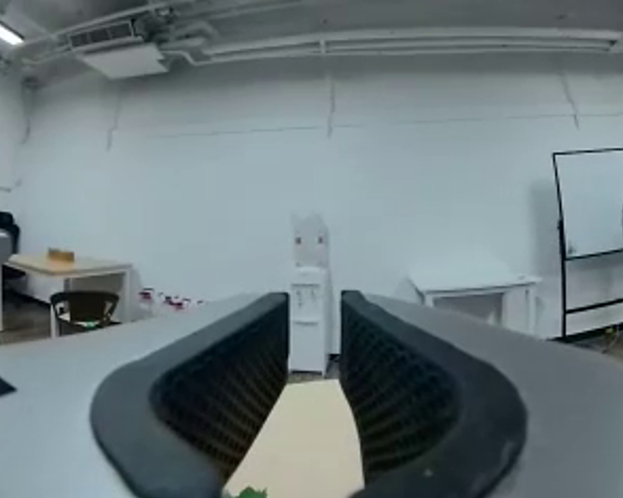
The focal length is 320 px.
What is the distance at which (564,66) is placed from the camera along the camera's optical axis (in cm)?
239.9

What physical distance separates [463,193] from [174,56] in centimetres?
312.0

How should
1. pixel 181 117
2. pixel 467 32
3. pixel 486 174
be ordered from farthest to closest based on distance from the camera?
pixel 181 117 → pixel 486 174 → pixel 467 32

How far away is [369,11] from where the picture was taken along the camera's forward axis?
2.562 m

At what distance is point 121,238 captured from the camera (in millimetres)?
3220

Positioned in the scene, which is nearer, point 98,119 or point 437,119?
point 437,119

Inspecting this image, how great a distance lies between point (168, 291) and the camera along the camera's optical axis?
3.142 meters

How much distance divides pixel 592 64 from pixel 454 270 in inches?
105.31

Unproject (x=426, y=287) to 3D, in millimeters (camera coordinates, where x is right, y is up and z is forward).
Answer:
(836, -304, 2363)

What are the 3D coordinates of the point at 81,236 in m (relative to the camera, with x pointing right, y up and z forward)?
(-2.625, -0.009, 3.333)

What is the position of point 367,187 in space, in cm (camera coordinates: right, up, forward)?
(49.9, 52.7, 279.1)

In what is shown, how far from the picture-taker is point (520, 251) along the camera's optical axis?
8.641ft

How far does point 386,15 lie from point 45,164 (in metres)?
4.583

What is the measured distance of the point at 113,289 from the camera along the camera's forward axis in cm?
319.0

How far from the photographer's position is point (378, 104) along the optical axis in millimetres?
2734

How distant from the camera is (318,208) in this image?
9.388ft

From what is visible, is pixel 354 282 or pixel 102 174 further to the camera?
pixel 102 174

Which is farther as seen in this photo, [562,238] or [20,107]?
[20,107]

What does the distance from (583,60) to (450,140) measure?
1.885 m

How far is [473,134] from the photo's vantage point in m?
2.617

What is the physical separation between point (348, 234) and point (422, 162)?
925mm

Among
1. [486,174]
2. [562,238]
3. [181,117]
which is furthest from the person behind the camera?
[181,117]

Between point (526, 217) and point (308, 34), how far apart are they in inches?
99.45
